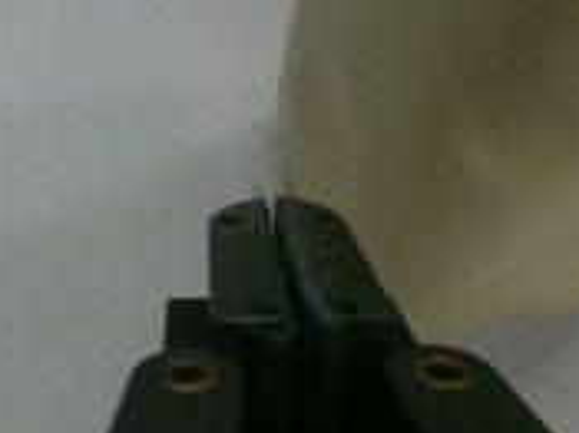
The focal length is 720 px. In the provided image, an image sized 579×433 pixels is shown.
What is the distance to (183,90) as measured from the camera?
0.214 metres

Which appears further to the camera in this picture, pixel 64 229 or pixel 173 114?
pixel 173 114

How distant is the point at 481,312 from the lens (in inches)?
6.89

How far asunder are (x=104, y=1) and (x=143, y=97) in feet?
0.141

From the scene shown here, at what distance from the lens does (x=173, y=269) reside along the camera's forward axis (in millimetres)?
182

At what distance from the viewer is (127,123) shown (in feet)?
0.668

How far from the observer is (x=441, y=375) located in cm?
7.2

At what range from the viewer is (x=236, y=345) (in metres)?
0.079

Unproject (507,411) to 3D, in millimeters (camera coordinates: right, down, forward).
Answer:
(19, 17, 66)

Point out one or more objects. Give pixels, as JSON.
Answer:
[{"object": "cup", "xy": [570, 41]}]

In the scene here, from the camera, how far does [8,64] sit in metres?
0.208

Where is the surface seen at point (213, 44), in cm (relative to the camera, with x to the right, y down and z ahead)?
(-2.5, -5.5, 22.6)

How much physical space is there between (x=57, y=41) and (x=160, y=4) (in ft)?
0.121

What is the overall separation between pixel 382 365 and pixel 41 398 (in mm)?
110

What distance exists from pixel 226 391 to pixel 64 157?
142 millimetres

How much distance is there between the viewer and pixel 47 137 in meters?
0.197

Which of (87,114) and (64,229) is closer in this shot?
(64,229)

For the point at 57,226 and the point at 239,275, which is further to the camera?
the point at 57,226
